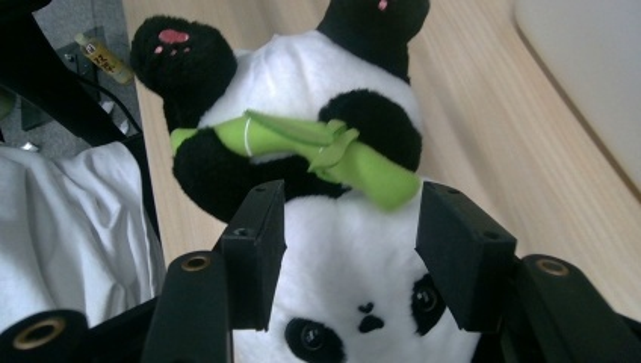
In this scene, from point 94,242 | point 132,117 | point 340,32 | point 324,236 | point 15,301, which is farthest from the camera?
point 132,117

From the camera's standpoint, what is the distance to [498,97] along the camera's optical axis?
10.01 inches

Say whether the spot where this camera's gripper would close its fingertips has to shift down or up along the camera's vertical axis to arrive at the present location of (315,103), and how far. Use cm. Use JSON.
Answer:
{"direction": "up", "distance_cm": 4.6}

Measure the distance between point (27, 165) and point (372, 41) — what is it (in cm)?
39.0

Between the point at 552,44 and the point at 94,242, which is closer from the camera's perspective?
the point at 552,44

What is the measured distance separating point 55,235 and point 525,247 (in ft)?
1.300

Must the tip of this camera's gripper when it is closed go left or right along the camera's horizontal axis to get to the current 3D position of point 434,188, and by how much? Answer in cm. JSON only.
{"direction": "right", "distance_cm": 2.5}

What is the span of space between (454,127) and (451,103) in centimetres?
2.1

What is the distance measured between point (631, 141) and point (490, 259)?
8.25 inches

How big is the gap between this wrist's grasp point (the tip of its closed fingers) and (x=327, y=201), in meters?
0.037

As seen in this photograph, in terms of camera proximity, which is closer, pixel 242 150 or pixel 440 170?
pixel 242 150

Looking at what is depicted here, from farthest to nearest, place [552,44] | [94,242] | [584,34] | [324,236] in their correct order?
[94,242] → [552,44] → [584,34] → [324,236]

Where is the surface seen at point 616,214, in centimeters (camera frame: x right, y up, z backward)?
(19.8, -2.1, -21.8)

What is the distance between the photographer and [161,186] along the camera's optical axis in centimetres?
27.9

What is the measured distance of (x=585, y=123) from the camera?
238 mm

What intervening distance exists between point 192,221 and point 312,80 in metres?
0.165

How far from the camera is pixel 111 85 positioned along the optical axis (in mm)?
1187

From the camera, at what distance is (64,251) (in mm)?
298

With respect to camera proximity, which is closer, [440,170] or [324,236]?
[324,236]

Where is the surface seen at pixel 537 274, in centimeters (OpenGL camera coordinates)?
(4.2, -1.8, -6.2)

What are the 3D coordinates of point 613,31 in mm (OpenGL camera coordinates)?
(167, 86, -186)

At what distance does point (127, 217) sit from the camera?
0.342 meters

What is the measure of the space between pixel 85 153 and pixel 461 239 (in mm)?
435

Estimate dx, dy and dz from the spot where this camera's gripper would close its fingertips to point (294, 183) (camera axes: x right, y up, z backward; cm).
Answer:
(-2.1, 0.8, -4.2)

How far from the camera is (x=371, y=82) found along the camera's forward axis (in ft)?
0.534

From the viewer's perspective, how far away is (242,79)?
172 mm

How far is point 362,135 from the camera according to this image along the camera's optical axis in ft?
0.488
